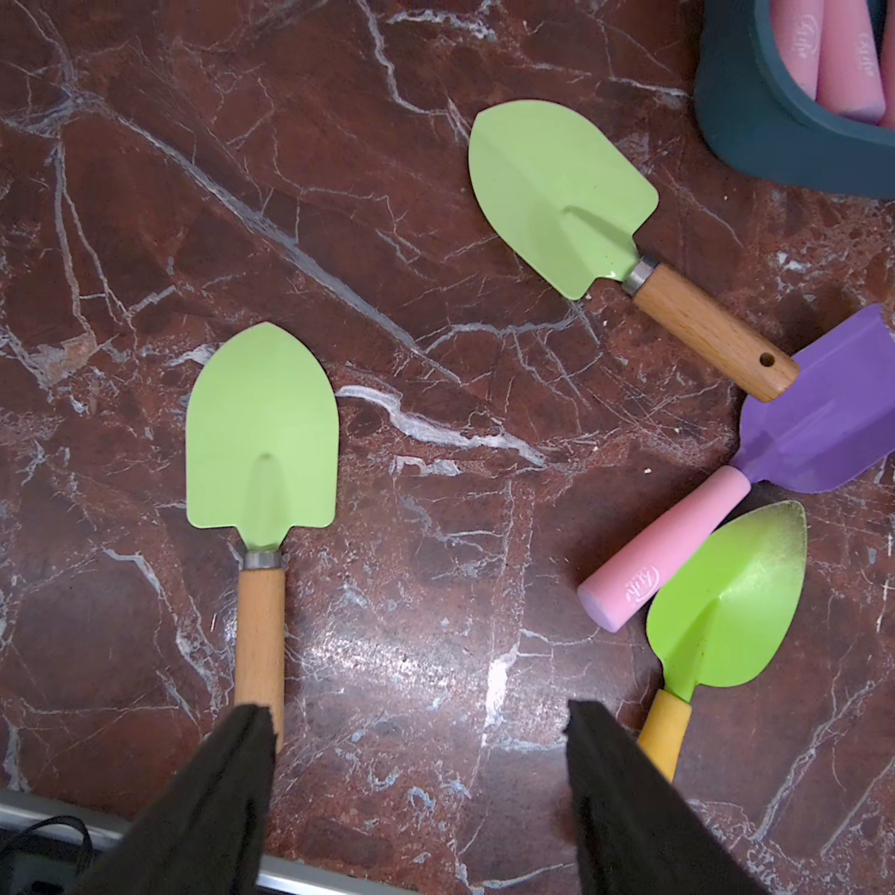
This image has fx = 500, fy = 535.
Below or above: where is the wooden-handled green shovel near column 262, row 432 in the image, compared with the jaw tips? Above
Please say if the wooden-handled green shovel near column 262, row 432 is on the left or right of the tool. Left
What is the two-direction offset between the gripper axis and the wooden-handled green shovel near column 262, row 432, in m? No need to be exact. 0.08m to the left / 0.02m down
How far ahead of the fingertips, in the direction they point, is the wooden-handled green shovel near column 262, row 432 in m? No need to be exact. 0.17m
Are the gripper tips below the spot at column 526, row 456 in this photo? Yes
